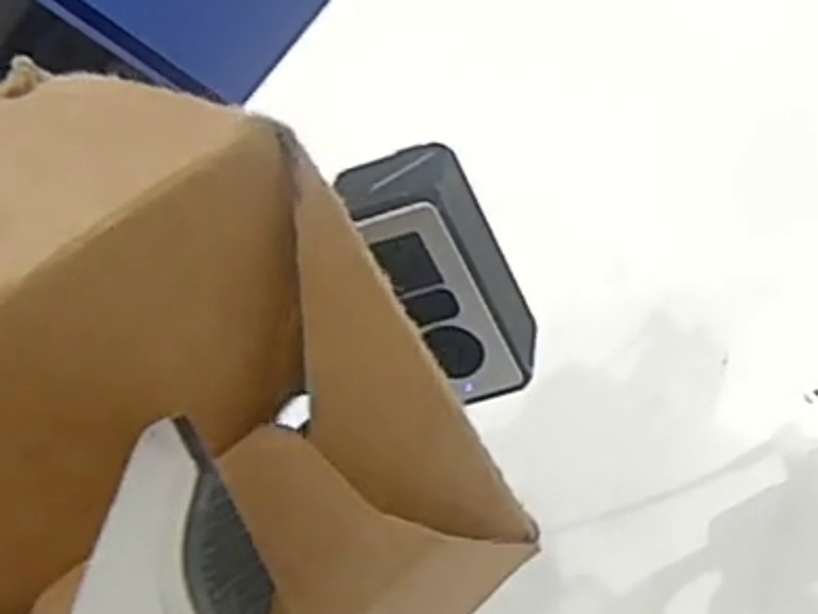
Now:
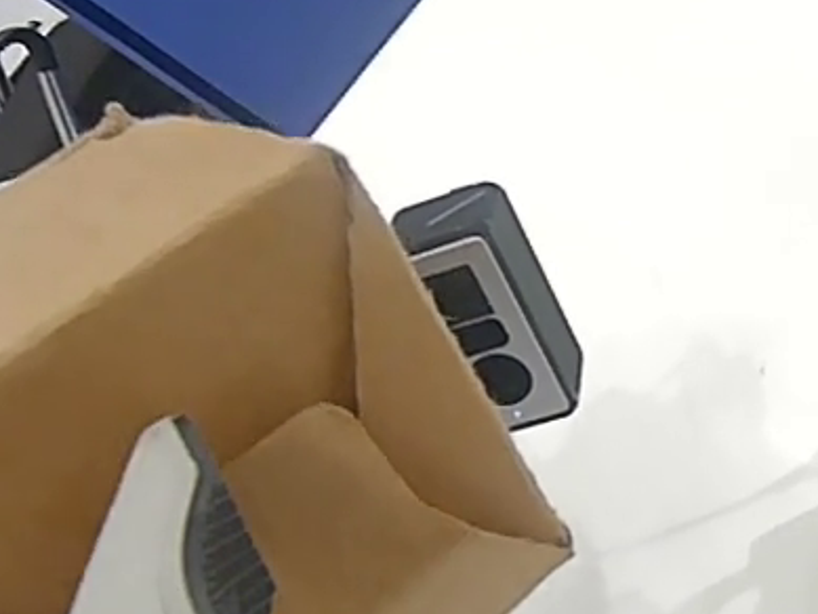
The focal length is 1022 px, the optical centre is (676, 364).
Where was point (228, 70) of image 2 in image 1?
[155, 25]
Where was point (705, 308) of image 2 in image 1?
[662, 281]
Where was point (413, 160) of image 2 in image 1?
[357, 123]
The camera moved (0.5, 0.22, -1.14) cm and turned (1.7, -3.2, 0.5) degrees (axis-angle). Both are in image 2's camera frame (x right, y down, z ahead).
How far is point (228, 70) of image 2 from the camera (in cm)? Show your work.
Match in image 1: (155, 25)
Lens distortion: too large to triangulate
Depth ≈ 131.5 cm
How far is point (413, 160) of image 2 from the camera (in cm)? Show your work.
Match in image 1: (357, 123)
Lens distortion: small
Without the rotation = (357, 123) rotated by (-1.7, 3.2, -0.5) degrees = (419, 161)
Shift in x = 419 - 413 = 6 px, too small to triangulate
Depth ≈ 58.9 cm
